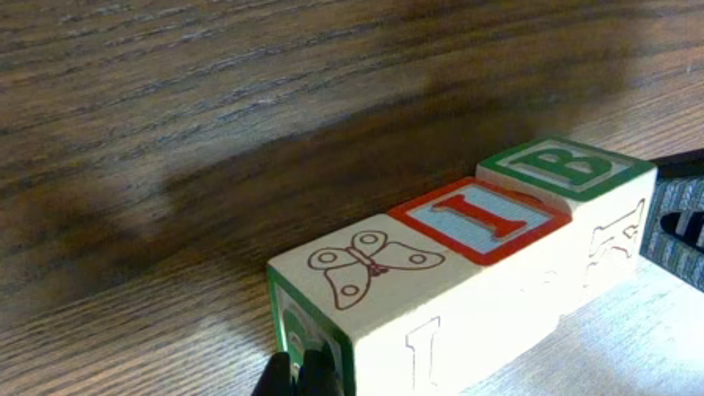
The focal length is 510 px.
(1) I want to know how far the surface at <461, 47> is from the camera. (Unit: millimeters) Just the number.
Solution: 119
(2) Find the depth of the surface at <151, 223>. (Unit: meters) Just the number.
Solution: 0.087
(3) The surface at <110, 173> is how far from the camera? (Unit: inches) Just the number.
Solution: 3.2
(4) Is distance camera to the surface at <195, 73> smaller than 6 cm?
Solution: No.
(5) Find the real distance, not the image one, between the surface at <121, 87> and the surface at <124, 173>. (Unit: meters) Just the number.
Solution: 0.014
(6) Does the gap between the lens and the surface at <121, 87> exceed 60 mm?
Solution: Yes.
